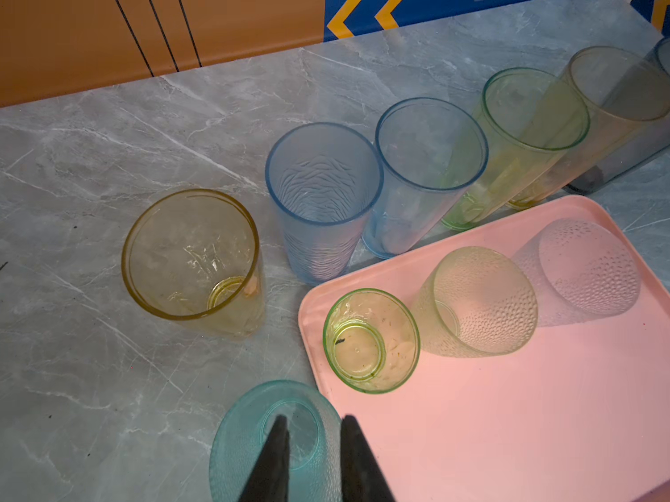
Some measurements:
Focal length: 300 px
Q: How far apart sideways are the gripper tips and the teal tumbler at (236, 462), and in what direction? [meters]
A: 0.046 m left.
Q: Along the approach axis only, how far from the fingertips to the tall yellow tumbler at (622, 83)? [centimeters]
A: Approximately 24.7 cm.
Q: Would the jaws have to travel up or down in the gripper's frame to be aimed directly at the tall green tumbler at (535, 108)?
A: Up.
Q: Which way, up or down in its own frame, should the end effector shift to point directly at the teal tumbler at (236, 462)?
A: Down.
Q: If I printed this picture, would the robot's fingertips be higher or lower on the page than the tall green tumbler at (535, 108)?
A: Lower.
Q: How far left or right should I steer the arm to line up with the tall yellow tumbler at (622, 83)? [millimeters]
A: 276 mm right.
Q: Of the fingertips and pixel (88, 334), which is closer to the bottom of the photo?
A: The fingertips.
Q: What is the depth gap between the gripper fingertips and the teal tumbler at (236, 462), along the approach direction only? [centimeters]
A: Approximately 4.0 cm.
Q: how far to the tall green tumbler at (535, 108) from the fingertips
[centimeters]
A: Approximately 31.3 cm.
